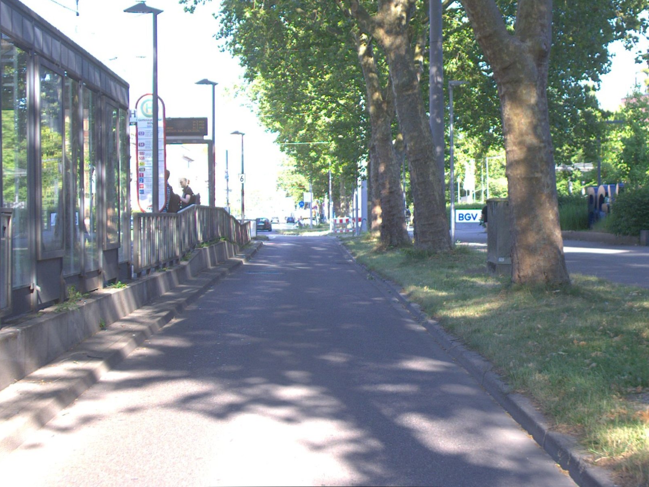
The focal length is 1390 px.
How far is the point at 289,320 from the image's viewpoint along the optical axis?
18.3 metres

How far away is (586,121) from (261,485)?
45.1 metres

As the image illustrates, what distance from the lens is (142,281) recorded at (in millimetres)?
18539

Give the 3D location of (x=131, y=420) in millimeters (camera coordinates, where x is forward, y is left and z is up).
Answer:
(9897, 1374, -1251)

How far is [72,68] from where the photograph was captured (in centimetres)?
1378

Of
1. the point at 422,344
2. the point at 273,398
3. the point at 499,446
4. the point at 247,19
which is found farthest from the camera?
the point at 247,19

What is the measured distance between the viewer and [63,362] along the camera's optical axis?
12031 mm

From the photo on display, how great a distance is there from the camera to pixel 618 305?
16015 millimetres

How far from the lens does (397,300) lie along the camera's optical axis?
73.0 feet

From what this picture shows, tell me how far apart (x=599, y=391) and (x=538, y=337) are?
4.00 meters

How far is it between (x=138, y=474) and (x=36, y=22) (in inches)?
224

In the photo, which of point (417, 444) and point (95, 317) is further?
point (95, 317)

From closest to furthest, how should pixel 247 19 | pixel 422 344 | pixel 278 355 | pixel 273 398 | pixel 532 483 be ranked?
pixel 532 483 → pixel 273 398 → pixel 278 355 → pixel 422 344 → pixel 247 19

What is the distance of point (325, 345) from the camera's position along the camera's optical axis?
1499 centimetres

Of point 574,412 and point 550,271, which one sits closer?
point 574,412

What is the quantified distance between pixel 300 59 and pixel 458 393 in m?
42.3

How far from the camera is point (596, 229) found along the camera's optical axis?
4762cm

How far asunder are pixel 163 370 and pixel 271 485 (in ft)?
16.8

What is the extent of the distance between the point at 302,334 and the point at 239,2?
1581 inches

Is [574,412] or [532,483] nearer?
[532,483]

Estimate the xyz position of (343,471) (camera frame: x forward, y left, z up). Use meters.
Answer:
(7.98, -0.11, -1.30)

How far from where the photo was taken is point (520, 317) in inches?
606

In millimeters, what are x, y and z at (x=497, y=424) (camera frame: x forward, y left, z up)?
(9763, -1212, -1261)
